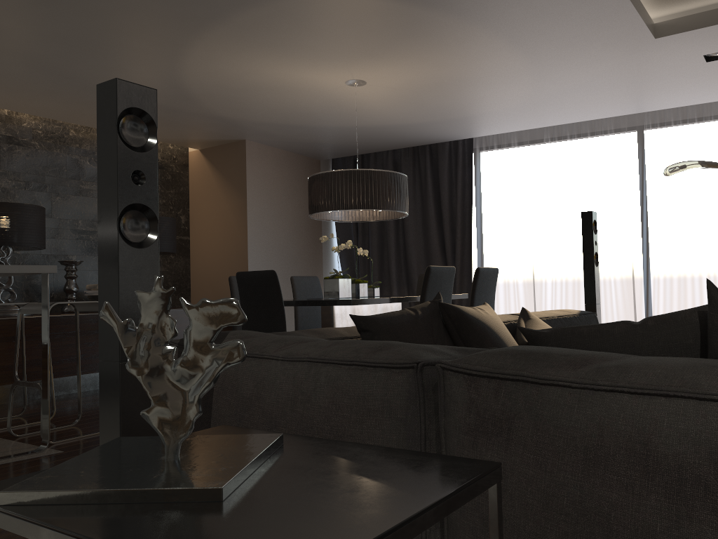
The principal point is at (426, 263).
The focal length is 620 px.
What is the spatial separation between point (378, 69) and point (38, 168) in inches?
139

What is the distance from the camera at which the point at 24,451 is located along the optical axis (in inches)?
131

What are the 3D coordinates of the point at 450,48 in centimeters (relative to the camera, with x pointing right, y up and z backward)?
(17, 151, -435)

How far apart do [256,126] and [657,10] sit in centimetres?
388

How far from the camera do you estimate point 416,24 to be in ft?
12.9

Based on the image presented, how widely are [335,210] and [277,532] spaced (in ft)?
13.2

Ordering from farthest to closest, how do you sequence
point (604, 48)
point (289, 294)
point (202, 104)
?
1. point (289, 294)
2. point (202, 104)
3. point (604, 48)

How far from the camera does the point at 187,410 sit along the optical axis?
0.91m

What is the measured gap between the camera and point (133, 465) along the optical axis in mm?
873

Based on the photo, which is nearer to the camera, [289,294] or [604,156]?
[604,156]

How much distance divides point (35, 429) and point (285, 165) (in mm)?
4133

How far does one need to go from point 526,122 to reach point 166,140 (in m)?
3.87

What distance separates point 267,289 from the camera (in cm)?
398

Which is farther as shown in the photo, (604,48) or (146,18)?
(604,48)

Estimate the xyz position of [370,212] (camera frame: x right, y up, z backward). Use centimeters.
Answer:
(-44, 40, -479)

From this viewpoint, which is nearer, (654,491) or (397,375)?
(654,491)

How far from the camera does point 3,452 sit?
333cm

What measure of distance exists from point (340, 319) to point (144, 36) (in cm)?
231

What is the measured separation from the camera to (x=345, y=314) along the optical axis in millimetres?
4651

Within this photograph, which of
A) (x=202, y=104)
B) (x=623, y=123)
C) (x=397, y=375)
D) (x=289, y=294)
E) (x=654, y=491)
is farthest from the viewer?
(x=289, y=294)

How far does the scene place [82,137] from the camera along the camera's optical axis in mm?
6195

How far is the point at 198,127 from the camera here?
6.21 m

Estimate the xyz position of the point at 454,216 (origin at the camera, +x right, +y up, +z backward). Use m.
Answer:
(0.34, 0.56, -7.43)
